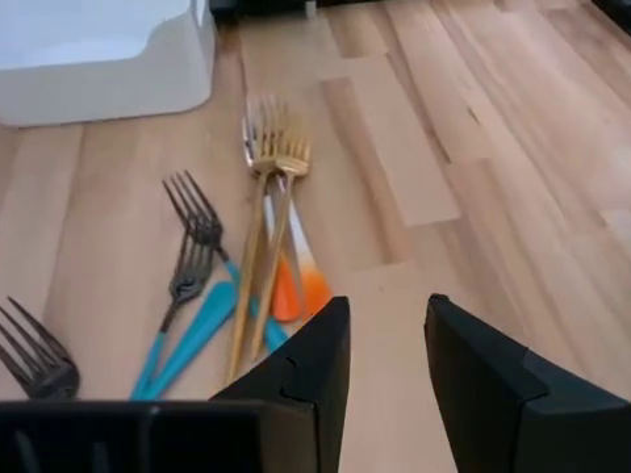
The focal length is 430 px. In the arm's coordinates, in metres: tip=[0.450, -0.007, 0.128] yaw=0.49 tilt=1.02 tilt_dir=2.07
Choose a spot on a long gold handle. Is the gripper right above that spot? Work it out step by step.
Long gold handle: pixel (274, 250)
Spot straight below the gripper: (378, 440)
Error right in the image: about -0.065 m
Error up in the image: about 0.115 m
Image right, in the arm's axes = (cos(yaw), sin(yaw)) = (cos(0.49), sin(0.49)) = (0.882, 0.471)
Image up, in the arm's axes = (-sin(yaw), cos(yaw)) = (-0.471, 0.882)
Move = error right * image right + error up * image up = -0.065 * (0.882, 0.471) + 0.115 * (-0.471, 0.882) = (-0.111, 0.071) m
Goal = tip + move = (0.450, -0.007) + (-0.111, 0.071) = (0.339, 0.064) m
Distance to move = sqrt((-0.111)^2 + 0.071^2) = 0.132 m
Lined up (within 0.02 m)? 0.132 >= 0.02, so no
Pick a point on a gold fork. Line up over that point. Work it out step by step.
Gold fork: pixel (295, 143)
Spot straight below the gripper: (378, 440)
Error right in the image: about -0.058 m
Error up in the image: about 0.211 m
Image right, in the arm's axes = (cos(yaw), sin(yaw)) = (cos(0.49), sin(0.49)) = (0.882, 0.471)
Image up, in the arm's axes = (-sin(yaw), cos(yaw)) = (-0.471, 0.882)
Move = error right * image right + error up * image up = -0.058 * (0.882, 0.471) + 0.211 * (-0.471, 0.882) = (-0.151, 0.159) m
Goal = tip + move = (0.450, -0.007) + (-0.151, 0.159) = (0.299, 0.152) m
Distance to move = sqrt((-0.151)^2 + 0.159^2) = 0.219 m
Lined up before moving (within 0.02 m)? 0.219 >= 0.02, so no
